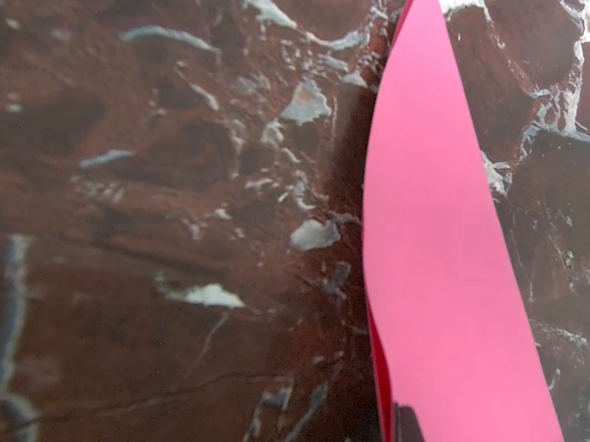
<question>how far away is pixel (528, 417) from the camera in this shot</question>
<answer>Depth: 12.3 centimeters.</answer>
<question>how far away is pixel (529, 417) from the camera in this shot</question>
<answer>Depth: 12.3 centimeters.</answer>
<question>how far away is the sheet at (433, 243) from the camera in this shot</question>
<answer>Depth: 11.3 centimeters.</answer>
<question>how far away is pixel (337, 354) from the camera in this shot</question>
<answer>Depth: 9.9 centimeters.</answer>
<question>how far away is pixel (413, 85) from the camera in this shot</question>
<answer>Depth: 11.8 centimeters.</answer>
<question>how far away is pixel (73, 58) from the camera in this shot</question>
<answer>Depth: 8.5 centimeters.</answer>
